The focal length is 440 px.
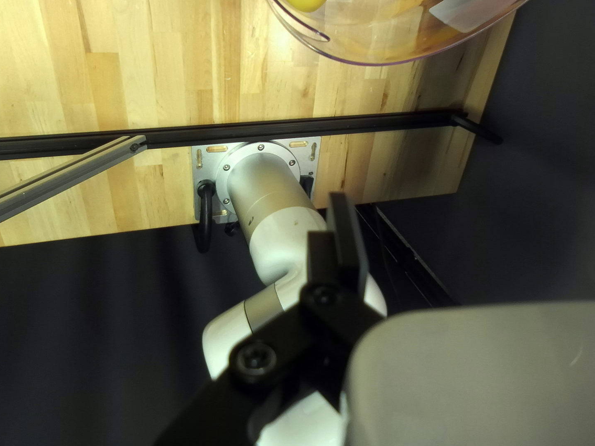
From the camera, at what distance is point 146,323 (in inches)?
29.52

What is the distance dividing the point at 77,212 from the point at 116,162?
13.3cm

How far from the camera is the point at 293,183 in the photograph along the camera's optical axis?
0.52 m

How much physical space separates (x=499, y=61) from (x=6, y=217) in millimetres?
682

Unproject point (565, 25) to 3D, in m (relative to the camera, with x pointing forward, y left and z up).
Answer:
(0.584, -0.353, 0.261)

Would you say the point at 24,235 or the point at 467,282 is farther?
the point at 467,282

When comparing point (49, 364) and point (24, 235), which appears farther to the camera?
point (49, 364)

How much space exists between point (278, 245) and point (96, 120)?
0.925 feet

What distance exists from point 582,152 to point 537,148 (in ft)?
0.22

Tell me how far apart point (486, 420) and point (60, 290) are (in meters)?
0.87

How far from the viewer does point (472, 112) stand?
713mm

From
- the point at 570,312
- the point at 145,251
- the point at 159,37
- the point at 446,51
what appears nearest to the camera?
the point at 570,312

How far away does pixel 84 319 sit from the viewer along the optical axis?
74.9 centimetres

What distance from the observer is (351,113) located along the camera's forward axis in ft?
2.10

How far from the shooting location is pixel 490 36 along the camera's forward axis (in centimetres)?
64.1

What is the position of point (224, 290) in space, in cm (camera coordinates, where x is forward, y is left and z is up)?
(81.9, 13.7, -12.6)

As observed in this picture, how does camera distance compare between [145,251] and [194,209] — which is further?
[145,251]

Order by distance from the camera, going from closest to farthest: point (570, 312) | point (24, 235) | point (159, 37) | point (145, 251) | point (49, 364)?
point (570, 312)
point (159, 37)
point (24, 235)
point (49, 364)
point (145, 251)

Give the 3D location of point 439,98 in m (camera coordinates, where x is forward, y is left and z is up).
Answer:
(0.676, -0.217, 0.190)

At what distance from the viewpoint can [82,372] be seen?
2.197 ft

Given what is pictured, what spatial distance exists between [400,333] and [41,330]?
804 millimetres

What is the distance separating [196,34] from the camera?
510mm

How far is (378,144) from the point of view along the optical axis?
0.68 m
